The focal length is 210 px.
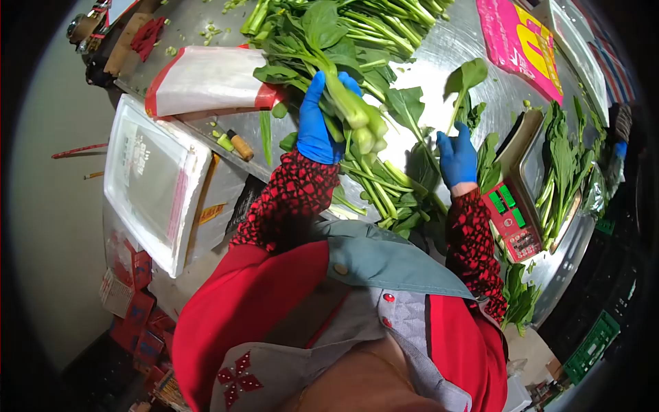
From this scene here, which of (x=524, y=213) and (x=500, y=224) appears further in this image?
(x=500, y=224)

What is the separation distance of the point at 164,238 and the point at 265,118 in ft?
1.63

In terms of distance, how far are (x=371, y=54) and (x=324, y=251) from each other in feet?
1.36

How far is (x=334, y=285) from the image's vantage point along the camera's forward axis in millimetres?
198

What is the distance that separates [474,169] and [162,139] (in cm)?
73.8

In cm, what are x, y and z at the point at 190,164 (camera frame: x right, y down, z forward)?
(-35.2, -9.1, 43.7)

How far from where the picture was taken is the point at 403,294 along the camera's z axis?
0.667ft

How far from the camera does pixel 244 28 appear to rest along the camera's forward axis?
14.24 inches

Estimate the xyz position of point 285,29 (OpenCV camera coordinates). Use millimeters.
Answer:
(-95, -359, 322)

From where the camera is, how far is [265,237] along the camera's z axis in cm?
29.7

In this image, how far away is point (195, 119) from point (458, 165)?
1.942 ft

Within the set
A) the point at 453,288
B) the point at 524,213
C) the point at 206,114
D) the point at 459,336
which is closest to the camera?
the point at 459,336

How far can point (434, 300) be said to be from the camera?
0.19 m

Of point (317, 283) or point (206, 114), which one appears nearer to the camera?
point (317, 283)

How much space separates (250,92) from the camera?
38.4cm

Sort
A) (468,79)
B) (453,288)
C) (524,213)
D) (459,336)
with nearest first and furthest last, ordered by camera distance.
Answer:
(459,336)
(453,288)
(468,79)
(524,213)

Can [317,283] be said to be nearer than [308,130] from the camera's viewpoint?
Yes

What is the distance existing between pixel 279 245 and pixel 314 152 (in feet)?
0.47

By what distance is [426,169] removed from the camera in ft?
1.31

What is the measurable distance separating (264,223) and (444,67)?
50.3 cm

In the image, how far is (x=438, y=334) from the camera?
0.16 m

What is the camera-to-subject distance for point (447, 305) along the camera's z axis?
0.19 meters

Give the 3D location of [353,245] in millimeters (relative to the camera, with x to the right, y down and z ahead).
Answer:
(27, 54, 248)
